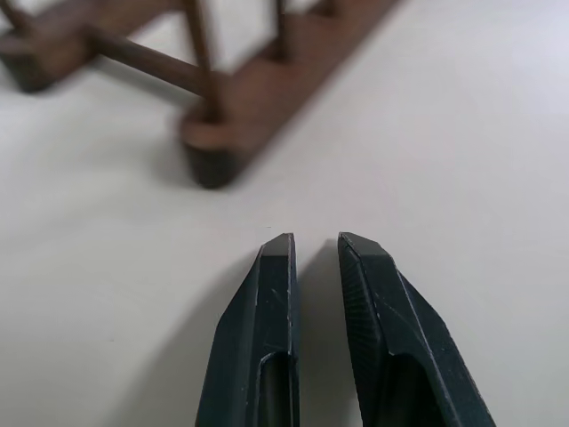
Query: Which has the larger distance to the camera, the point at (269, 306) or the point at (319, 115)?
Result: the point at (319, 115)
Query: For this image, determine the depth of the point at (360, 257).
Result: 0.08 meters
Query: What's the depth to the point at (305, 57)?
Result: 0.14 meters
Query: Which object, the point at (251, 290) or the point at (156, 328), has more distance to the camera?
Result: the point at (156, 328)
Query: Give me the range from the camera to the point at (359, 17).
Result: 0.15 meters
